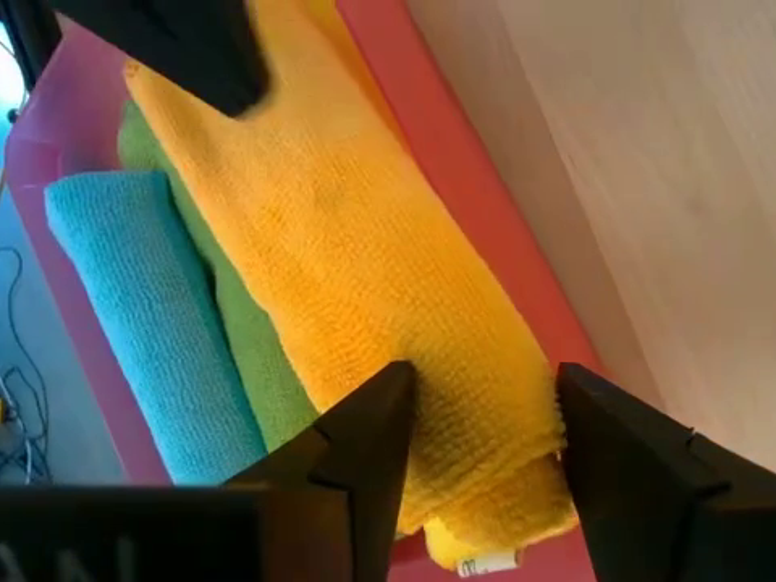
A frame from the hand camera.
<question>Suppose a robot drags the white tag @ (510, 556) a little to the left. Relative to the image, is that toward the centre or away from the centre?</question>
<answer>Toward the centre</answer>
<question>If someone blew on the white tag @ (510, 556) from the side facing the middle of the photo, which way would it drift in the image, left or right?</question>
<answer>Right</answer>
